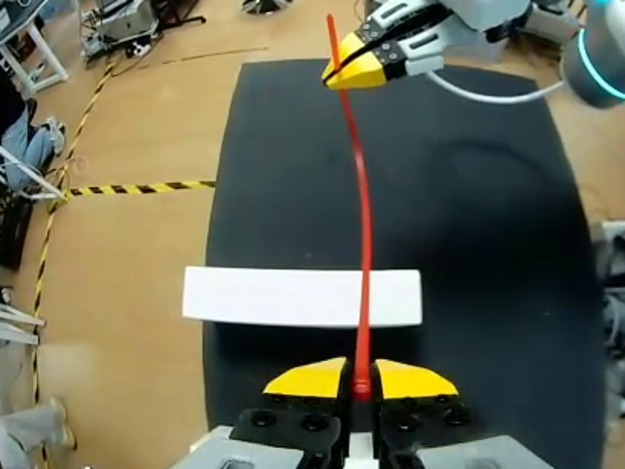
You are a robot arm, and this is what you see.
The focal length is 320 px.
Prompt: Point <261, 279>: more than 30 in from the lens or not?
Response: No.

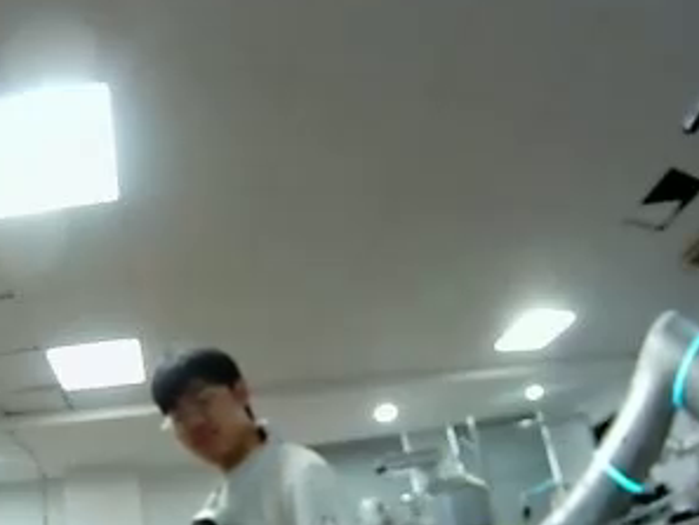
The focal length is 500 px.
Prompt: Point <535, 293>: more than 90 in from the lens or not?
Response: Yes.

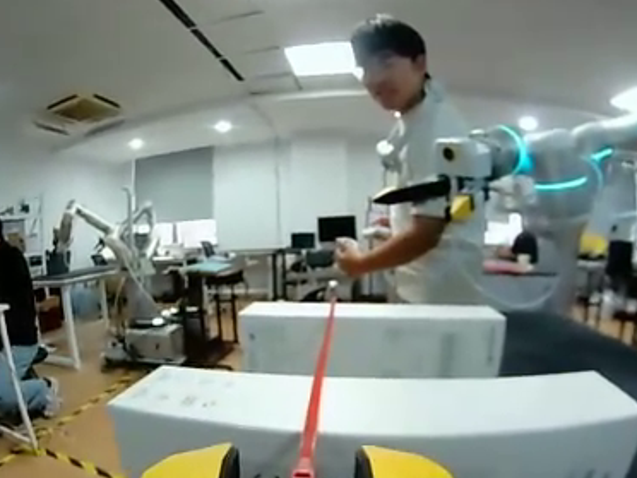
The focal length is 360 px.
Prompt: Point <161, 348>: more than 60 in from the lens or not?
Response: Yes.

